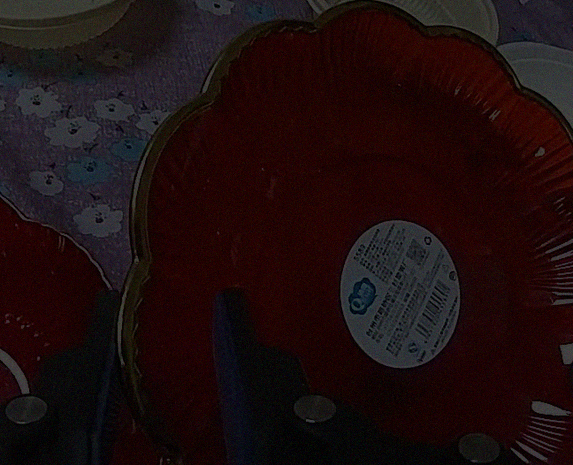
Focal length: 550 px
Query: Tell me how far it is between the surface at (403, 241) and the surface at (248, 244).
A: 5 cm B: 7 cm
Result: A
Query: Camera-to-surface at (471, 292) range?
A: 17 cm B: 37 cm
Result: A
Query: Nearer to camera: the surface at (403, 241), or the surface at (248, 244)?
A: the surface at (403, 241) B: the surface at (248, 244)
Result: B
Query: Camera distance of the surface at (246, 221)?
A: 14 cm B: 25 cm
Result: A
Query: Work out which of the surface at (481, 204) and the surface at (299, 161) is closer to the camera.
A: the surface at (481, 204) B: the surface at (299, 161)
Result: B
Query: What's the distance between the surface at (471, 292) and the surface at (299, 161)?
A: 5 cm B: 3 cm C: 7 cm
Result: C
